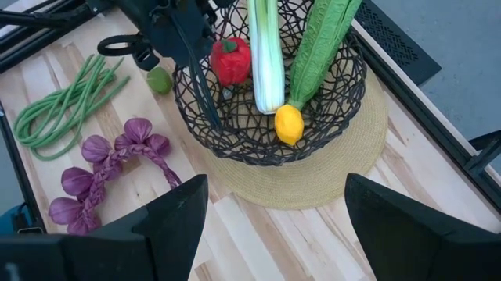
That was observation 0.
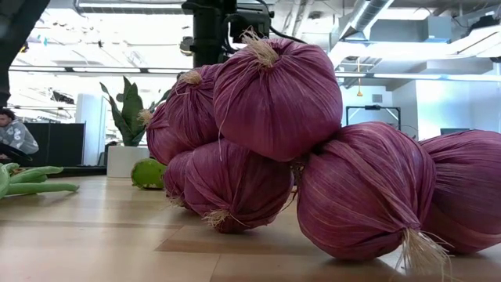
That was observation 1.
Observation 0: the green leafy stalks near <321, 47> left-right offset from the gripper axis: 100 millimeters to the right
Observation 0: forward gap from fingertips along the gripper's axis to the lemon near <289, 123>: 319 millimeters
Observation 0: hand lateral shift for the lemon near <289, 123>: 52 millimeters to the right
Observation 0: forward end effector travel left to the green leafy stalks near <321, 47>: 338 millimeters
